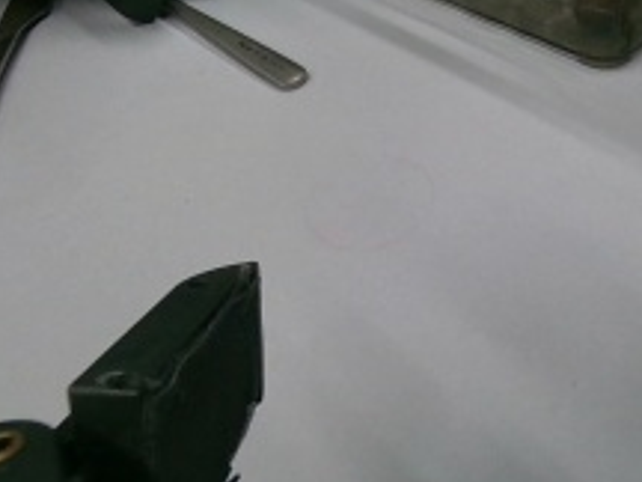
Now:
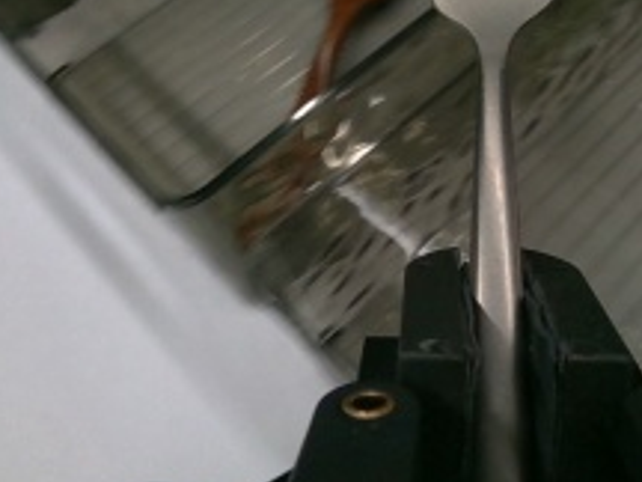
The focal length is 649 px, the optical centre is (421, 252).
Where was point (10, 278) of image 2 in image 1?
[336, 72]
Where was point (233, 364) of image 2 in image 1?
[592, 104]
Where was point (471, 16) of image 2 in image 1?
out of view
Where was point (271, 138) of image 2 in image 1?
out of view
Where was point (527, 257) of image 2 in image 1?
on the gripper
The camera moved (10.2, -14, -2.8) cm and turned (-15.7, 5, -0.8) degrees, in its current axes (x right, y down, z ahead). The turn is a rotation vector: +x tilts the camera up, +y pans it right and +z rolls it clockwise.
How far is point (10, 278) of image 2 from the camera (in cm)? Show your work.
In image 1: (336, 72)
Lens distortion: small
Corrected for the turn = (336, 72) rotated by (15.7, -5, 0.8) degrees = (267, -148)
Shift in y = -148 - 278 = -426 px
Pixels from centre = -148 - 252 = -400 px
Depth = (focal length * move down - pixels from centre * move ahead) / shift = (649 * (-14) - (-400) * (-2.8)) / (-426) = (-9086 - 1120) / (-426) = -10206 / (-426) = 24.0 cm
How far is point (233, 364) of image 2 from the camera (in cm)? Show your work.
In image 1: (592, 104)
Lens distortion: small
Corrected for the turn = (592, 104) rotated by (15.7, -5, 0.8) degrees = (551, -93)
Shift in y = -93 - 364 = -457 px
Pixels from centre = -93 - 252 = -345 px
Depth = (focal length * move down - pixels from centre * move ahead) / shift = (649 * (-14) - (-345) * (-2.8)) / (-457) = (-9086 - 966) / (-457) = -10052 / (-457) = 22.0 cm
